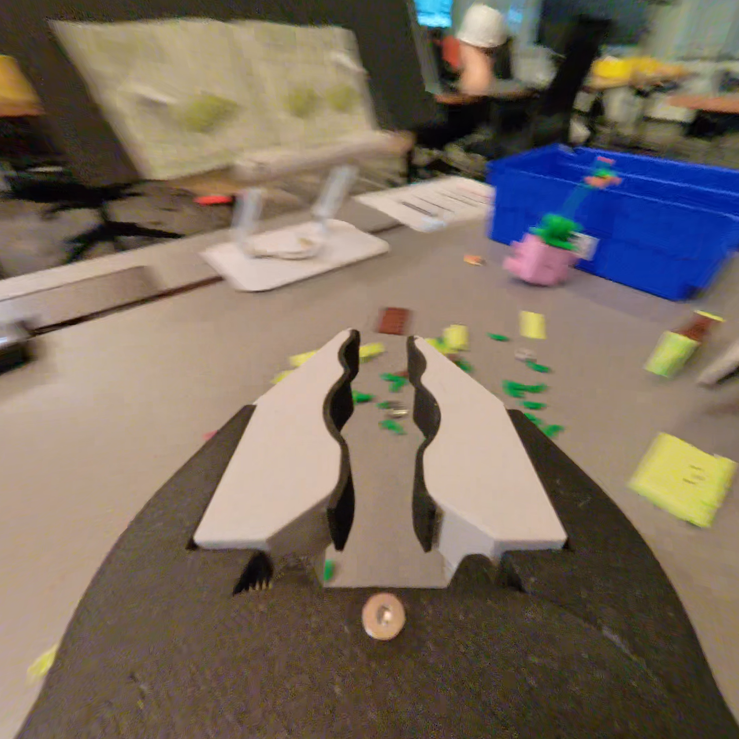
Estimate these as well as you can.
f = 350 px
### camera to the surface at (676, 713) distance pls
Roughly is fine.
Approximately 4 centimeters.

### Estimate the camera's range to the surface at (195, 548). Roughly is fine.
6 centimeters from the camera.

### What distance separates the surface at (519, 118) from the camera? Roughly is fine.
That's 230 centimeters.

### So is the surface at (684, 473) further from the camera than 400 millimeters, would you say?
No.

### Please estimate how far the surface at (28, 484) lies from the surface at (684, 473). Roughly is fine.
Approximately 44 centimeters.

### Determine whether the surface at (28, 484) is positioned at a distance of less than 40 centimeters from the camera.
Yes.

